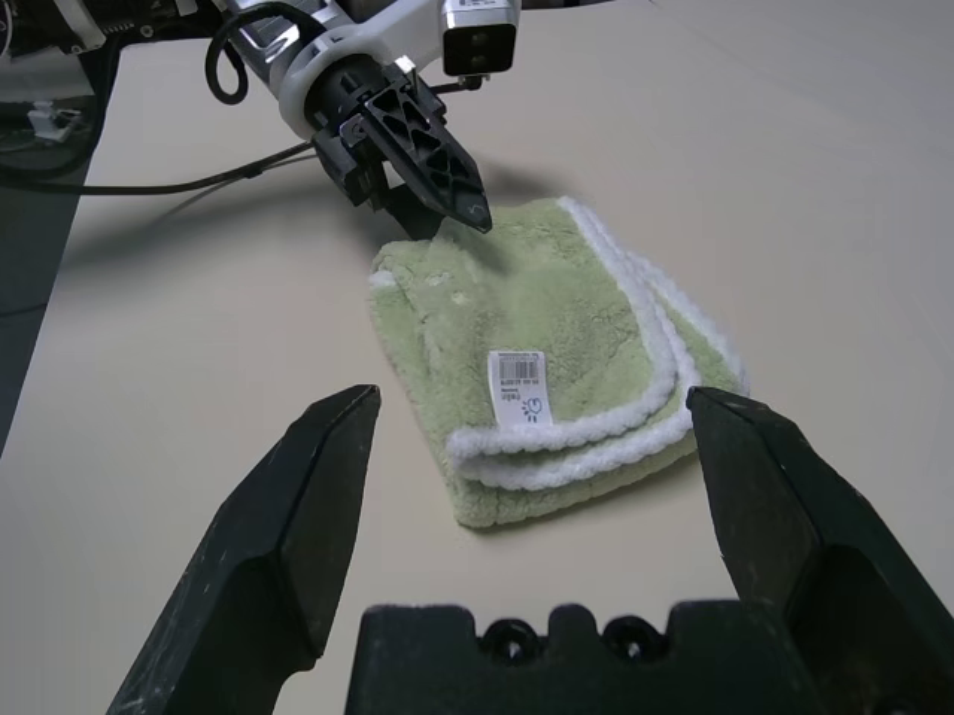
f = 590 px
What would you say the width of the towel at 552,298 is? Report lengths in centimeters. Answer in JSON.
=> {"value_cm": 14.5}
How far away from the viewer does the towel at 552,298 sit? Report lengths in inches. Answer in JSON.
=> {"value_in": 10.9}
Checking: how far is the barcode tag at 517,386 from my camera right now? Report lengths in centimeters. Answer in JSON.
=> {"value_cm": 23.3}
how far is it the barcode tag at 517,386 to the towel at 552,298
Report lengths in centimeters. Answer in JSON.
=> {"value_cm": 6.3}
